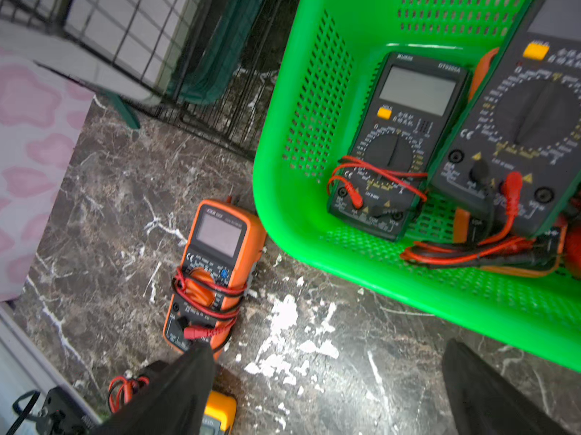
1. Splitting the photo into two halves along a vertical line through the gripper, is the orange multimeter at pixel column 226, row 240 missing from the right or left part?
right
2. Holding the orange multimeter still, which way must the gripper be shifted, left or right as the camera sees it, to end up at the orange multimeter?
left
